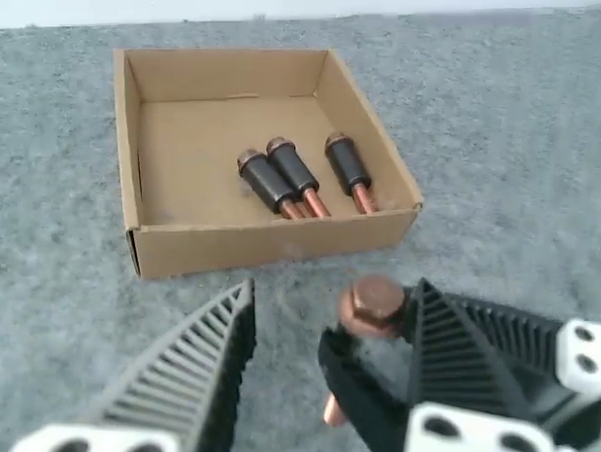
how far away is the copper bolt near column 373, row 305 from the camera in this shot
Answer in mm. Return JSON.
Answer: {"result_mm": 128}
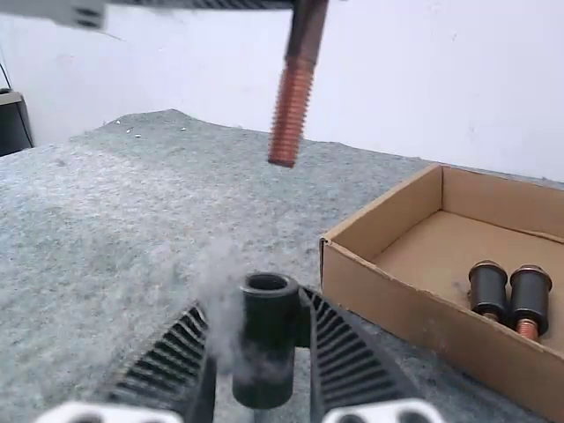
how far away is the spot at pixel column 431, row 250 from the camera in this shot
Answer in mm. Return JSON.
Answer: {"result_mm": 273}
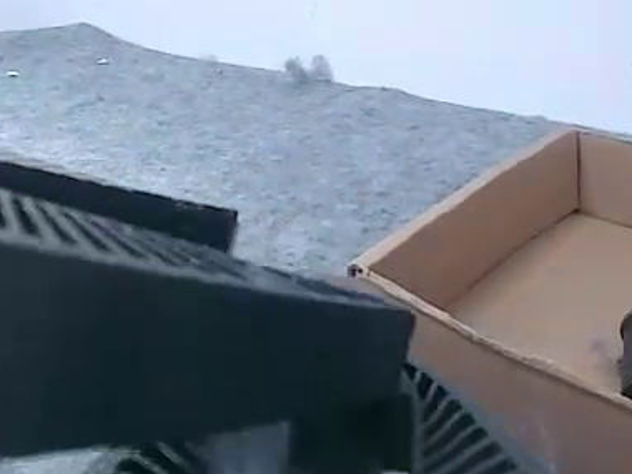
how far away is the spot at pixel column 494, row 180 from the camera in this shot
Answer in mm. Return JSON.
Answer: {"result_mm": 271}
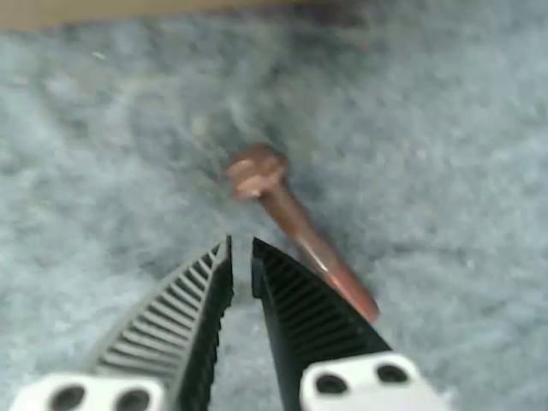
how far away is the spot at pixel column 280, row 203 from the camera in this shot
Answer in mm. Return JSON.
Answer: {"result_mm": 125}
